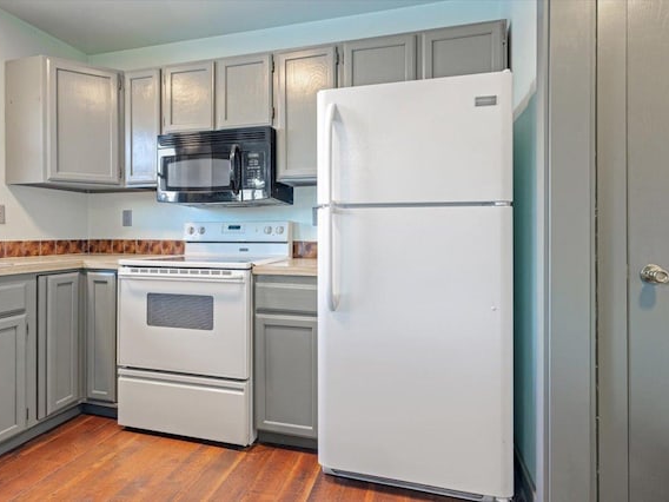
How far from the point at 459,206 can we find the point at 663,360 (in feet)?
2.48

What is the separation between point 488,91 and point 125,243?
96.3 inches

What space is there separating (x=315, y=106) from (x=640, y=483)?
1999 millimetres

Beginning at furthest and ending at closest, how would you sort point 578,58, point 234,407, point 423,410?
point 234,407
point 423,410
point 578,58

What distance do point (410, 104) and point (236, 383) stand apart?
4.65 ft

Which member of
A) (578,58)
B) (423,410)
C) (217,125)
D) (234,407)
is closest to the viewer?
(578,58)

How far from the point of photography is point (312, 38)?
95.1 inches

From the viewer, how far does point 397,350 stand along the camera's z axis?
1500mm

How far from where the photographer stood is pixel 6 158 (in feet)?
7.20

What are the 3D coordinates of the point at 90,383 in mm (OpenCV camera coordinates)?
(-1321, 715, 2077)

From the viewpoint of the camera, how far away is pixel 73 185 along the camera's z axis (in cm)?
232

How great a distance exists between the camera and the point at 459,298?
144cm

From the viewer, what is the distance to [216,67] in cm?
222

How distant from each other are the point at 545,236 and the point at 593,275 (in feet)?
0.58

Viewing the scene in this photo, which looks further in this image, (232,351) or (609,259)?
(232,351)

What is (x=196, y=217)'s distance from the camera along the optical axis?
2581 mm

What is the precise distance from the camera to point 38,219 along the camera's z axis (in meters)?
2.40

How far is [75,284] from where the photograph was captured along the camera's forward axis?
204cm

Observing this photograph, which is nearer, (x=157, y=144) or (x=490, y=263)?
(x=490, y=263)

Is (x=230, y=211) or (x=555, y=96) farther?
(x=230, y=211)

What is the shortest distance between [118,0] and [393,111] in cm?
176

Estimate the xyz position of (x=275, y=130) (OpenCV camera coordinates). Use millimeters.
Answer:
(-328, -662, 2144)

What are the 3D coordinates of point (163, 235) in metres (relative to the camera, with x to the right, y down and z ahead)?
(-1.17, -0.11, 2.63)
